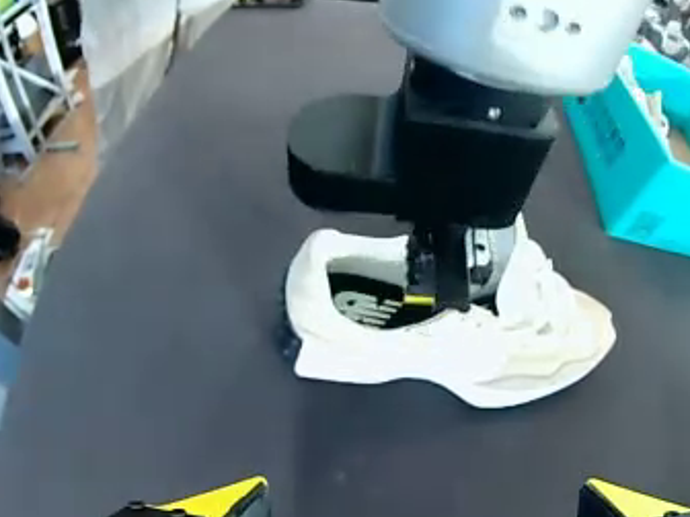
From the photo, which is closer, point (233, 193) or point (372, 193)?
point (372, 193)

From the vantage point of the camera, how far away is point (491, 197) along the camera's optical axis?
18.5 centimetres

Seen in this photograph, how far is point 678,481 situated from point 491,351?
26.0 centimetres

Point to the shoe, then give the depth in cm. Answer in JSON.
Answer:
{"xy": [543, 349], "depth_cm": 30.3}

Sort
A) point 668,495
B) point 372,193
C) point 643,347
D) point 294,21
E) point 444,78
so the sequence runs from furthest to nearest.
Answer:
point 294,21
point 643,347
point 668,495
point 372,193
point 444,78

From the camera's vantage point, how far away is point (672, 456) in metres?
0.30

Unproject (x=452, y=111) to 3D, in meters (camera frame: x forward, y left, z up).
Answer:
(0.159, -0.040, 0.059)

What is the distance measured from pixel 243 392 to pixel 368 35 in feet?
2.11

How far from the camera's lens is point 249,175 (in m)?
0.49

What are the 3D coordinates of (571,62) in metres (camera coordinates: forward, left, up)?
(0.115, -0.068, 0.066)

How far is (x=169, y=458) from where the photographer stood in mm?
305

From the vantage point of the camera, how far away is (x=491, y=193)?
0.599 ft

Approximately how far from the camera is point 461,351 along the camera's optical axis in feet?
0.95

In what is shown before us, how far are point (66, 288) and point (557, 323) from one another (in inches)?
18.73

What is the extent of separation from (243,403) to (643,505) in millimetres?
314

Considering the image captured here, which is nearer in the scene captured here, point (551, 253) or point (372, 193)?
point (372, 193)

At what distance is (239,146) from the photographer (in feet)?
1.69

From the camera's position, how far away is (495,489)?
296 millimetres
